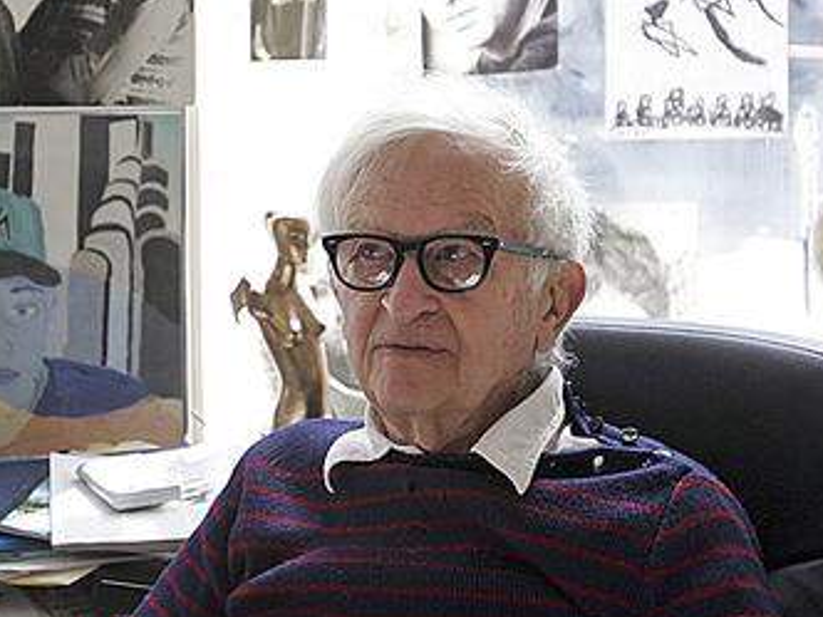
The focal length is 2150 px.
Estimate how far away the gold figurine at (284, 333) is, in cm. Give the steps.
Opposite edges: (268, 215), (299, 419)
Real size ≈ 22.8 cm
Size in the image = sqrt((299 - 268)^2 + (419 - 215)^2) = 206 px
Distance = focal length * real size / size in the image = 2150 * 22.8 / 206 = 238.0 cm
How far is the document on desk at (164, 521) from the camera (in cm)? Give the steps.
Opposite edges: (48, 475), (236, 463)
Real size ≈ 19.1 cm
Size in the image = sqrt((236 - 48)^2 + (475 - 463)^2) = 188 px
Distance = focal length * real size / size in the image = 2150 * 19.1 / 188 = 218.4 cm
